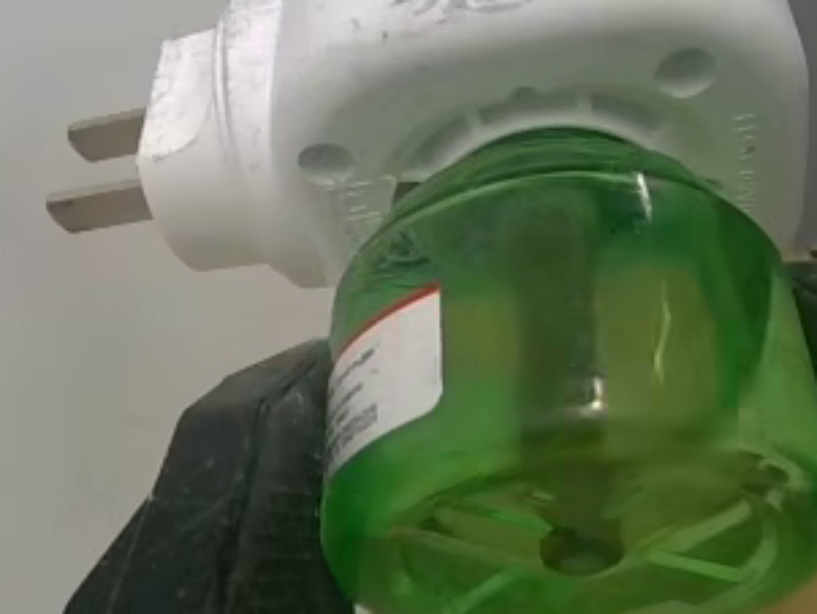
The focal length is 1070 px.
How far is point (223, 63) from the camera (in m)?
0.107
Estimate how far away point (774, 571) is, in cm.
8.2
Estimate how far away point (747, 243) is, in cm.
8.1
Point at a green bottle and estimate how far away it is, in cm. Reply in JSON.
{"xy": [571, 400], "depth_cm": 6.9}
